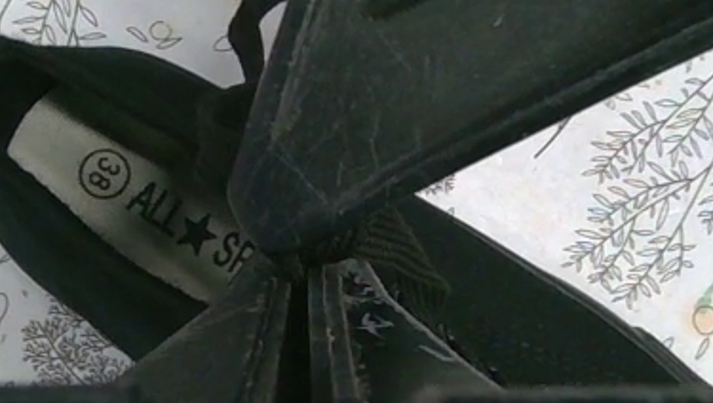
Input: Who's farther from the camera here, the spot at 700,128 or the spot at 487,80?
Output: the spot at 700,128
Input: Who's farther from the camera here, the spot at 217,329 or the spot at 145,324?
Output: the spot at 145,324
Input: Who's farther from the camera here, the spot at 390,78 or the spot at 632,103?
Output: the spot at 632,103
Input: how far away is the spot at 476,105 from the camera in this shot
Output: 10.4 cm
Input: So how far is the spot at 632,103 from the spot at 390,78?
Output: 16.6 cm
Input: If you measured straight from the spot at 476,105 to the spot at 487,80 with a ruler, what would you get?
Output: 0.3 cm
